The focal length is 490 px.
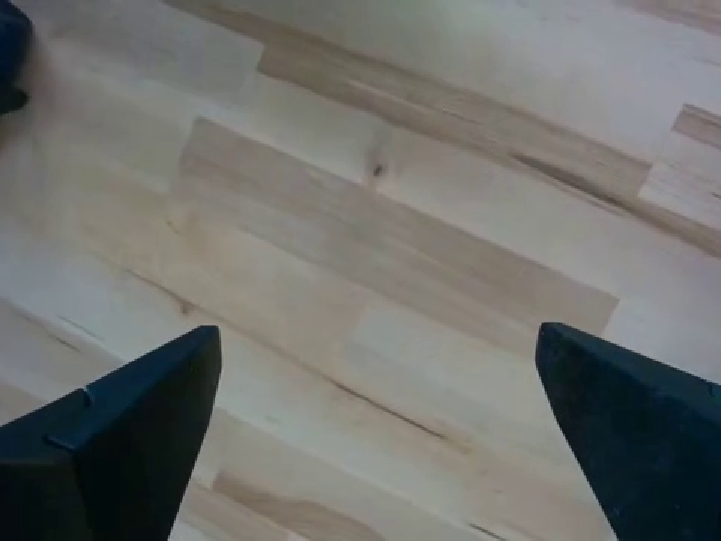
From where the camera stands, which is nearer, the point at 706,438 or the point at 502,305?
the point at 706,438

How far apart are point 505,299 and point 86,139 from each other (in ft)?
0.74

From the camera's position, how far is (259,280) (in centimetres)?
24.4

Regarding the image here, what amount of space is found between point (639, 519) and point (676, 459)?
0.050 feet

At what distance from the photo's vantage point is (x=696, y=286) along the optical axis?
220 mm

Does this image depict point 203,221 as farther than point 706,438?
Yes

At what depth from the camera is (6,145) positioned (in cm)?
25.4

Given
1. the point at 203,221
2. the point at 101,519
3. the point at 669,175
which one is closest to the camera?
the point at 101,519

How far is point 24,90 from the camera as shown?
0.25 metres

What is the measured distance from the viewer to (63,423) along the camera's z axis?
0.205ft

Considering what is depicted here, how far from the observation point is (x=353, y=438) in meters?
0.25

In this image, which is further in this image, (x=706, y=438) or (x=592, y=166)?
(x=592, y=166)

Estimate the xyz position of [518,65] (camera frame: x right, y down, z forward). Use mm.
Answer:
(70, -91, 219)

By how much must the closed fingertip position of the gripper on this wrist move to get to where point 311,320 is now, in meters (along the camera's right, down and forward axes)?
(-0.031, 0.007, 0.134)

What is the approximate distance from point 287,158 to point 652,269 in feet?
0.57

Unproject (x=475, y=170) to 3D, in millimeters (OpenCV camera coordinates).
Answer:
(52, -46, 226)

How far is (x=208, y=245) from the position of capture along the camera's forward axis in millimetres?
246

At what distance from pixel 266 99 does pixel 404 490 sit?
205mm

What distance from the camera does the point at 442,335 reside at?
23.6cm

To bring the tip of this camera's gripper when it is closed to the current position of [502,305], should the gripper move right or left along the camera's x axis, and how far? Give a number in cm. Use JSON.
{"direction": "right", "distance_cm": 5.9}

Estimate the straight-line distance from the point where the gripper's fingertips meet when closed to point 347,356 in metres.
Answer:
0.14

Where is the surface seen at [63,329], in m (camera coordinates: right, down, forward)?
(-0.163, 0.032, 0.261)

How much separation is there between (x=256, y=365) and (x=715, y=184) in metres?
0.23

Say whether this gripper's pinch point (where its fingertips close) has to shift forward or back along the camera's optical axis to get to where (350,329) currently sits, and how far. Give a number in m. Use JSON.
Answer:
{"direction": "forward", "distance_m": 0.132}

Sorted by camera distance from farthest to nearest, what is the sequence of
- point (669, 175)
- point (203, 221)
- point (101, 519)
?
point (203, 221)
point (669, 175)
point (101, 519)

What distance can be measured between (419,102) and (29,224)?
0.22 m

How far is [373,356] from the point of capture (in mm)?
241
